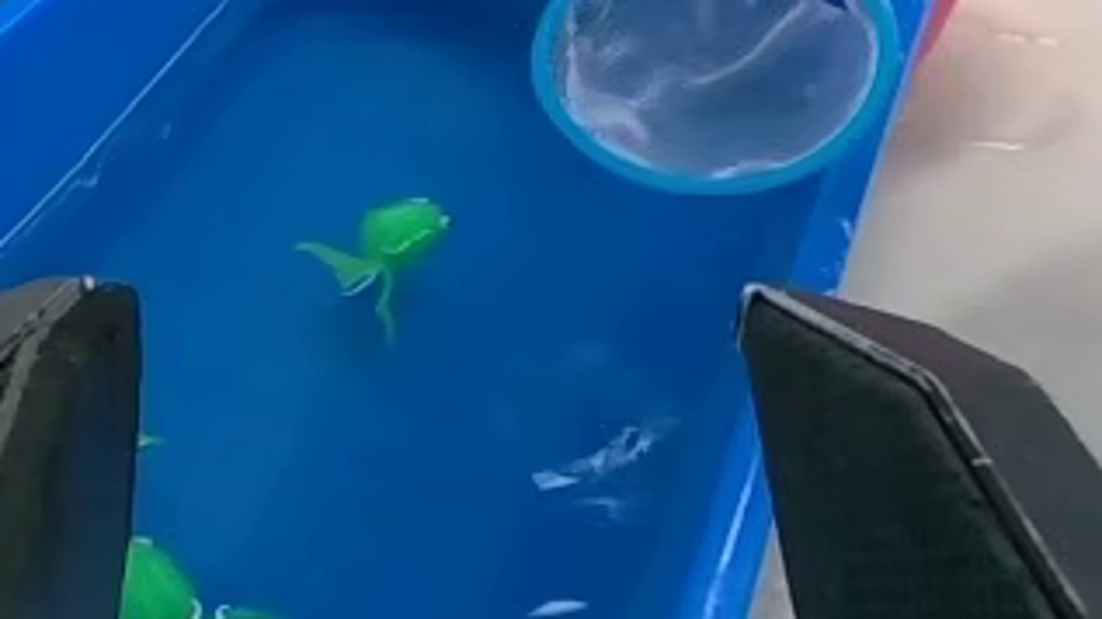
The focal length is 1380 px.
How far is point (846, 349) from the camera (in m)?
0.082
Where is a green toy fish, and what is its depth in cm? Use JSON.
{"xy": [408, 231], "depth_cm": 31.4}
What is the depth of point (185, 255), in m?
0.323
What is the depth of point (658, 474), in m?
0.276
